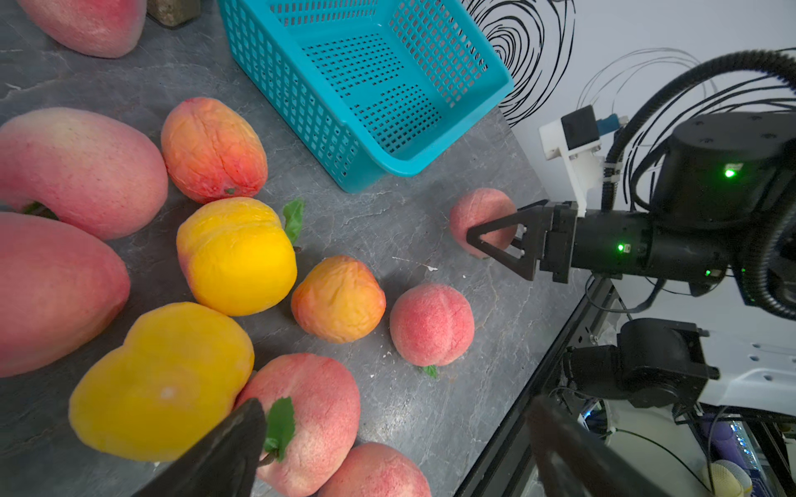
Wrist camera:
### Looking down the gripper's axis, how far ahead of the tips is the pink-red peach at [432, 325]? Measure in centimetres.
12.6 cm.

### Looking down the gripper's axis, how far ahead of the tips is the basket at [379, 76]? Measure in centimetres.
42.9 cm.

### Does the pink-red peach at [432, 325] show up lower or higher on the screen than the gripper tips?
Higher.

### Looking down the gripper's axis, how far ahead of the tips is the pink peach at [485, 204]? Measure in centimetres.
23.4 cm.

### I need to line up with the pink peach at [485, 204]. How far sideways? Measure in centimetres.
Right by 9.9 cm.

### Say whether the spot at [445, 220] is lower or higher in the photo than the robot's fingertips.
Higher.

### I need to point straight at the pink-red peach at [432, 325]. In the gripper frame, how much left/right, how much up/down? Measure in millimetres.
Right by 32 mm and down by 75 mm.

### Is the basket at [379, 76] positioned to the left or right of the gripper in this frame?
Left.

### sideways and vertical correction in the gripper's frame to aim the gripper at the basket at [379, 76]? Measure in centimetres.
Left by 2.3 cm and up by 11.9 cm.

